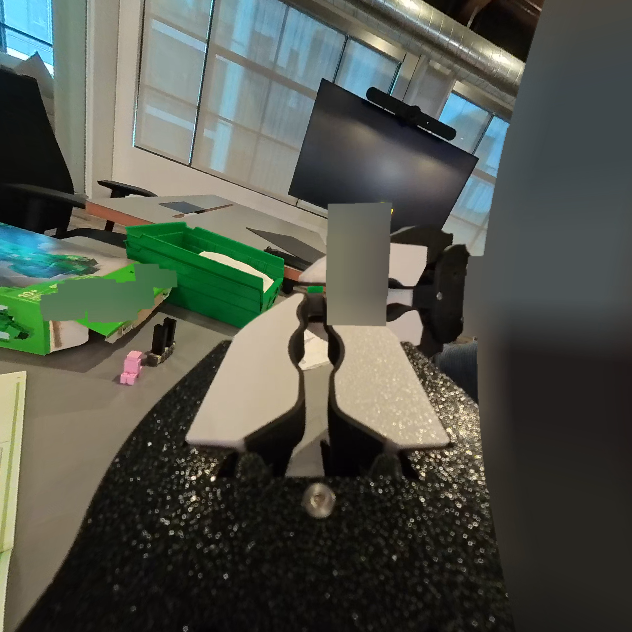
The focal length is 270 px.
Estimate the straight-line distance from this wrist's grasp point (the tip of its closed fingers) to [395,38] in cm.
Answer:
407.8

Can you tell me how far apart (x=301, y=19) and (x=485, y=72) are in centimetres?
220.2

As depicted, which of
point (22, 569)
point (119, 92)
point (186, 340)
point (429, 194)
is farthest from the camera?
point (119, 92)

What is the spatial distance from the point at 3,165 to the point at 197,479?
1435 millimetres

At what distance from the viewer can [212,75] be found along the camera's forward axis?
3.278 meters

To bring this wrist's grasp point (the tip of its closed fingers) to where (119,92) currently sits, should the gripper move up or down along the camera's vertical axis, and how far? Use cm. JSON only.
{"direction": "up", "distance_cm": 269.8}

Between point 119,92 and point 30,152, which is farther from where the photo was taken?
point 119,92

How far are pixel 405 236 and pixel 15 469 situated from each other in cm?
37.5

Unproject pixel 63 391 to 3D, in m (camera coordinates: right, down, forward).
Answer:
(-0.298, 0.090, 0.313)

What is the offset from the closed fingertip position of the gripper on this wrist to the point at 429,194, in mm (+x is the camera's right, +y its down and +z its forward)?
(1166, -1238, 2574)

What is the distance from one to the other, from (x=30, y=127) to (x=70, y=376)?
4.275 ft

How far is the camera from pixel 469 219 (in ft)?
13.868

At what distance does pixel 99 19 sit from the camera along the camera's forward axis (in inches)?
108.48

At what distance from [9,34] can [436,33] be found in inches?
184.02

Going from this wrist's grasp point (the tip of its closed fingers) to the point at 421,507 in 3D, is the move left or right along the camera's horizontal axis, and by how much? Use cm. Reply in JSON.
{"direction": "right", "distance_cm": 1.9}

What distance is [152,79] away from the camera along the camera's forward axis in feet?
10.651

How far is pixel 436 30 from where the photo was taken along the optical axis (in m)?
2.650

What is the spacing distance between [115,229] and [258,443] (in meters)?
3.601

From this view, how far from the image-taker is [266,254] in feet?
2.305

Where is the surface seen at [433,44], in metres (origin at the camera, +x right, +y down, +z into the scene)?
(1.220, -2.814, 2.749)

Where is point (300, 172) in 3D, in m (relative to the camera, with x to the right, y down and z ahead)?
(-0.153, -1.370, 2.534)

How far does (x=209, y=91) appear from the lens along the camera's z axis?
333.9 cm

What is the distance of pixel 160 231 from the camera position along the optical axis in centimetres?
60.9

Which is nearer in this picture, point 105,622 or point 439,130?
point 105,622

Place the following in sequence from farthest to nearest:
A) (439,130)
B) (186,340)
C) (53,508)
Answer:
(439,130) > (186,340) > (53,508)

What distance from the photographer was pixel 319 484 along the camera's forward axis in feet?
0.172

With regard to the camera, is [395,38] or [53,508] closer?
[53,508]
